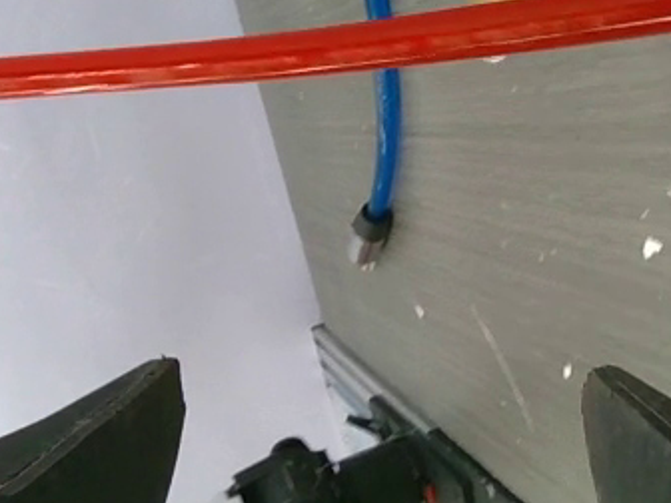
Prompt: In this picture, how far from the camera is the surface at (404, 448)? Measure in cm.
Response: 63.5 centimeters

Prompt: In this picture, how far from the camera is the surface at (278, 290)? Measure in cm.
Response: 92.0 centimeters

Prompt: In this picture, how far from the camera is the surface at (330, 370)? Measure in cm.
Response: 91.0 centimeters

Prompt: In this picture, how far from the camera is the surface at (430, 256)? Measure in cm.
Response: 49.7 centimeters

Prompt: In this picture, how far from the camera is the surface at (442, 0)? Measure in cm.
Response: 37.3 centimeters

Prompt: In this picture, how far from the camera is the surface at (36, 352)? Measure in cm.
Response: 85.4 centimeters

